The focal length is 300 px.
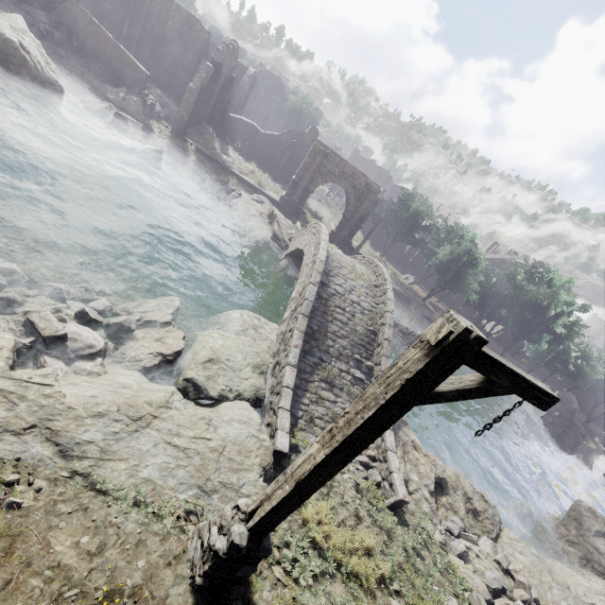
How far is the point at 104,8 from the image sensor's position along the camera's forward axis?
2906 centimetres

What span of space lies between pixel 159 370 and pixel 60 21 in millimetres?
30451

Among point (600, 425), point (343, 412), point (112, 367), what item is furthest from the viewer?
point (600, 425)

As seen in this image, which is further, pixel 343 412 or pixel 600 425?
pixel 600 425

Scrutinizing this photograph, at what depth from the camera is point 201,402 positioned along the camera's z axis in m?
7.77

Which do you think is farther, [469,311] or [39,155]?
[469,311]

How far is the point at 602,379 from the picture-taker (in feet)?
144

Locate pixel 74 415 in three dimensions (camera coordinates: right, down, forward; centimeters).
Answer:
(-387, 192, 513)

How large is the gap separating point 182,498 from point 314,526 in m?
2.59

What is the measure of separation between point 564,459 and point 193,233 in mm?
38459

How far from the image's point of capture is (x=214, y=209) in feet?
71.6

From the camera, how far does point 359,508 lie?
720 centimetres

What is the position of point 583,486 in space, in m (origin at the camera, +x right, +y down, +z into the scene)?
(27.19, 17.78, 29.25)

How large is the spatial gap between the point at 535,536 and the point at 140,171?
29.1 m

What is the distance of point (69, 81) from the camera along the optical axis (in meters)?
20.5

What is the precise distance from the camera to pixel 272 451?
22.5 feet

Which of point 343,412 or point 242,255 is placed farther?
point 242,255

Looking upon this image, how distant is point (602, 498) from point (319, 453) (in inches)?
1641

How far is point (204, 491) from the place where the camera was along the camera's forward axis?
5422 millimetres

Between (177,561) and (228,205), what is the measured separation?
21.7 metres

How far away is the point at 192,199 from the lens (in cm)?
2117

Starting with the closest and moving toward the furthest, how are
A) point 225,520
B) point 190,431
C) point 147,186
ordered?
point 225,520
point 190,431
point 147,186

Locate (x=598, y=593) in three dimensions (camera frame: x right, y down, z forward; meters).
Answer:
(10.15, 9.95, 10.36)
